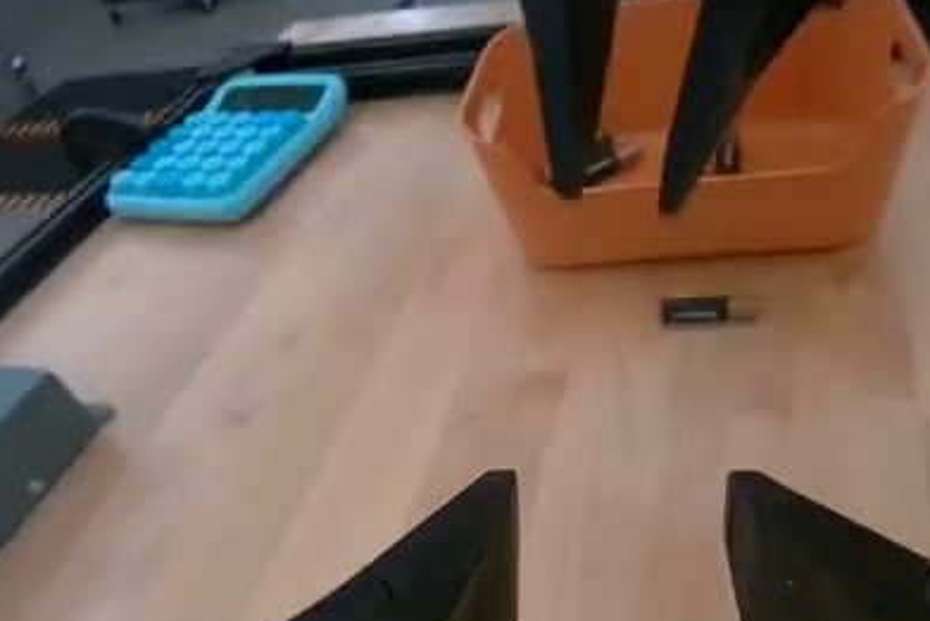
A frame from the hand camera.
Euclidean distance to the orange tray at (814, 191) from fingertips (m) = 0.264
